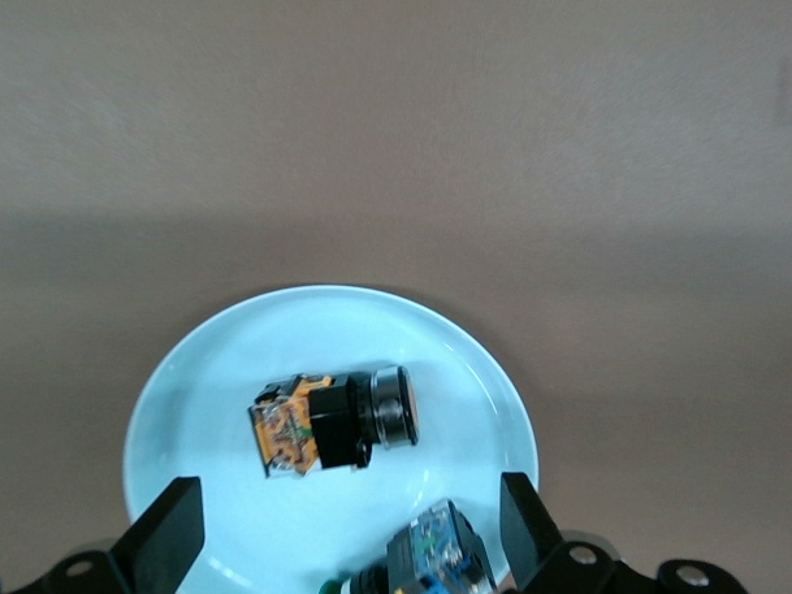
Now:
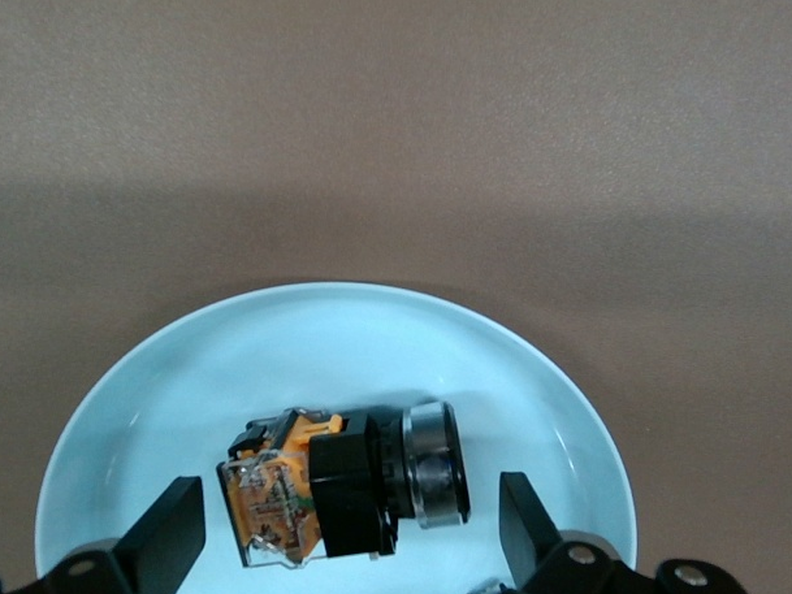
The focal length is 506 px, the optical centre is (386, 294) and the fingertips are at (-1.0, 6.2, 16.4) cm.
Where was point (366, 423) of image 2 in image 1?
[347, 380]
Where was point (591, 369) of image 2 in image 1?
[506, 344]
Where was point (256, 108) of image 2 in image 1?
[271, 166]
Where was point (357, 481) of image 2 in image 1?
[341, 417]
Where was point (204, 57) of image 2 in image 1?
[235, 134]
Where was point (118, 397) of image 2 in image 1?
[179, 367]
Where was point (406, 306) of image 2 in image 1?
[376, 302]
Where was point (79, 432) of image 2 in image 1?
[152, 392]
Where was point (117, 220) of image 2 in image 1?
[175, 246]
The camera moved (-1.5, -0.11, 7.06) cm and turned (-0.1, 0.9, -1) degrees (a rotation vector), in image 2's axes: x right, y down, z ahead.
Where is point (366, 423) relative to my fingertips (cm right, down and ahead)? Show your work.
In image 1: (347, 380)
Lens distortion: small
Without the rotation = (347, 380) rotated by (0.1, -0.9, 1) degrees = (338, 378)
Shift in y = 378 - 423 = -45 px
Pixels from centre = 378 - 294 = 84 px
Depth = (focal length * move down - pixels from centre * move ahead) / shift = (506 * (-0.11) - 84 * 7.06) / (-45) = (-55.66 - 593.04) / (-45) = -648.7 / (-45) = 14.4 cm
Right of the camera = (x - centre x) * depth / focal length = (366 - 386) * 14.4 / 506 = -0.6 cm
Down from the camera = (y - centre y) * depth / focal length = (423 - 294) * 14.4 / 506 = 3.7 cm
Offset = (right, down, depth) - fingertips = (-0.6, 3.7, 14.4) - (-1.0, 6.2, 16.4) = (0.4, -2.5, -2.0) cm
Between the fingers? no
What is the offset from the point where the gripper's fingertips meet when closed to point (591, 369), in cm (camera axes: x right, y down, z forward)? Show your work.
In image 1: (506, 344)
Lens distortion: small
Without the rotation = (506, 344) rotated by (0.1, -0.9, 1) degrees = (497, 345)
Shift in x = 497 - 591 = -94 px
Pixels from centre = 497 - 386 = 111 px
Depth = (focal length * move right - pixels from centre * move ahead) / shift = (506 * (-1.5) - 111 * 7.06) / (-94) = (-759 - 783.66) / (-94) = -1542.66 / (-94) = 16.4 cm
Right of the camera = (x - centre x) * depth / focal length = (591 - 386) * 16.4 / 506 = 6.6 cm
Down from the camera = (y - centre y) * depth / focal length = (369 - 294) * 16.4 / 506 = 2.4 cm
Offset = (right, down, depth) - fingertips = (6.6, 2.4, 16.4) - (-1.0, 6.2, 16.4) = (7.6, -3.8, 0.0) cm
Between the fingers? no
